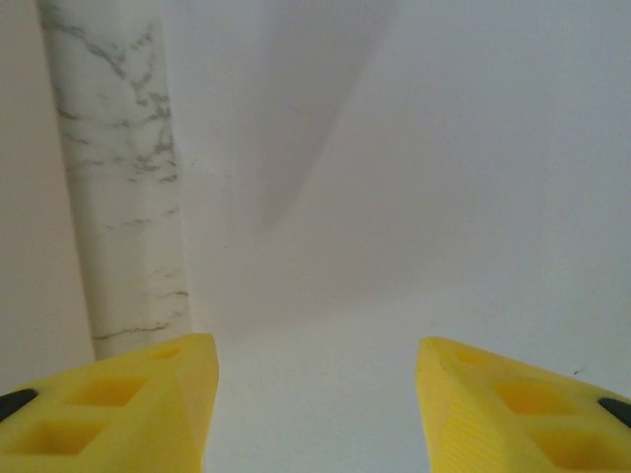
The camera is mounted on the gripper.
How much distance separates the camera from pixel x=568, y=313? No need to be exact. 15 cm
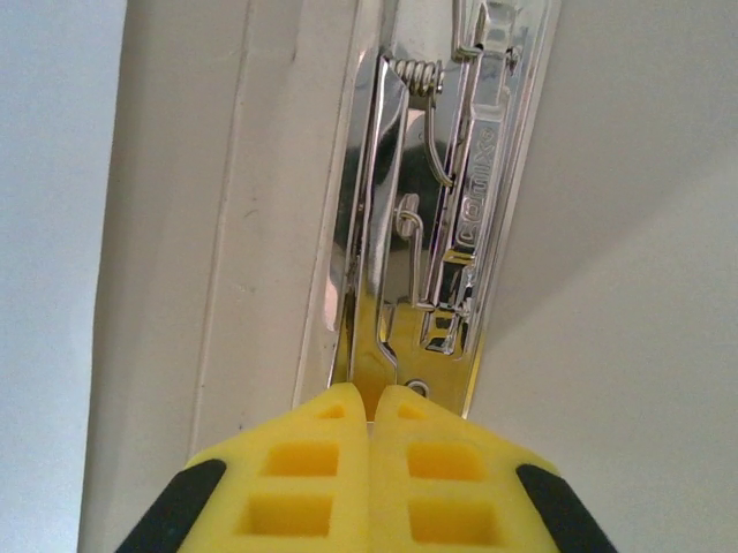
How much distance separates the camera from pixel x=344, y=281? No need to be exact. 8 cm
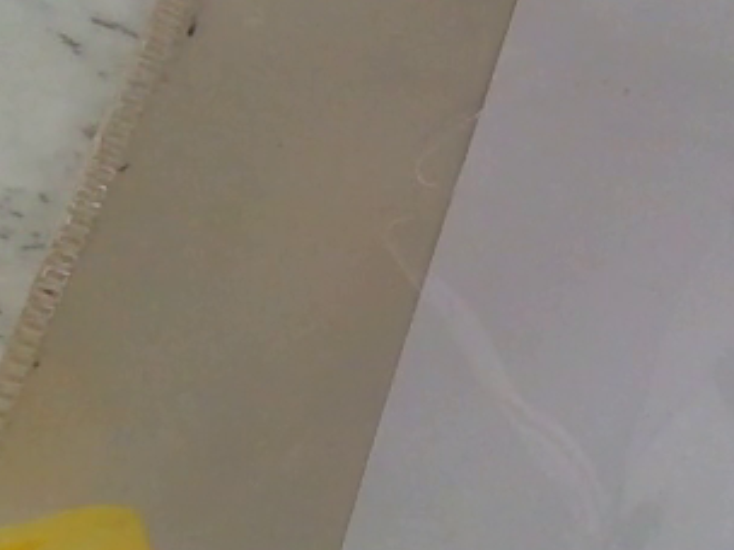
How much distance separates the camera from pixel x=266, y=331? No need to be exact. 12 cm
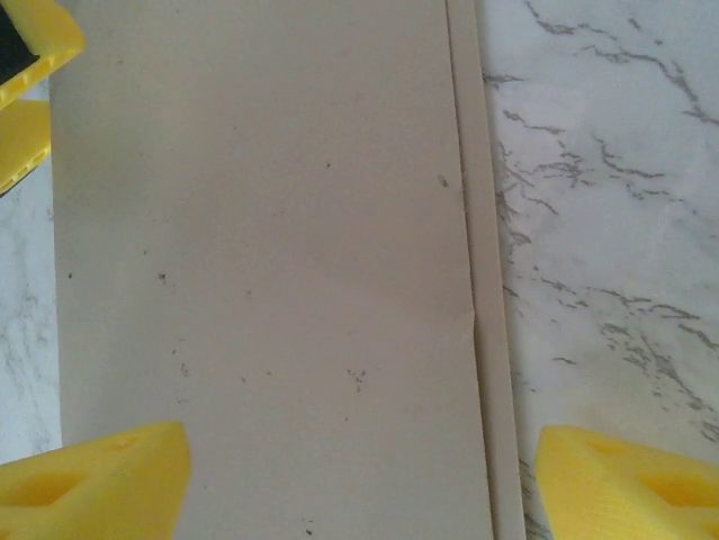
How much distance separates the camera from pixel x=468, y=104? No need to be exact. 11 cm
